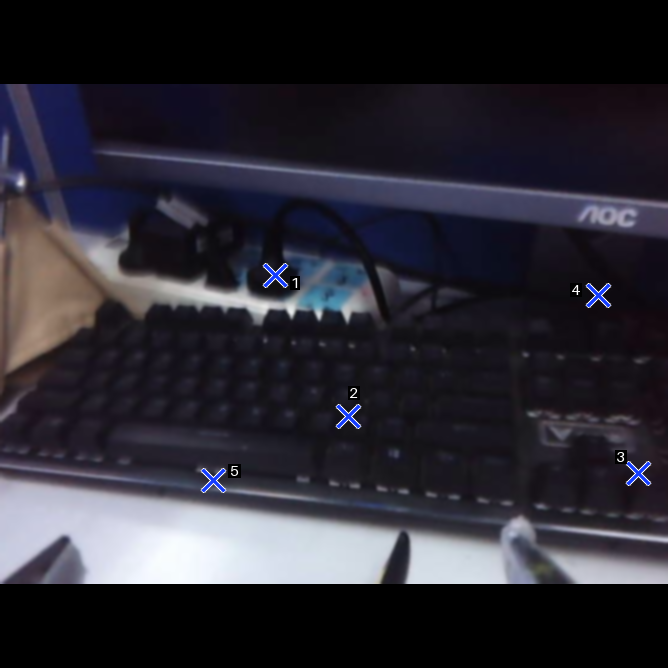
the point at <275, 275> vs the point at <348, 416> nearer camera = The point at <348, 416>.
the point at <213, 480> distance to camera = 0.28 meters.
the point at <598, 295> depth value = 0.33 meters.
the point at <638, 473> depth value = 0.24 meters.
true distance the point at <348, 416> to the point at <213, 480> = 0.07 meters.
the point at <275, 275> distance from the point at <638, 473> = 0.26 meters.
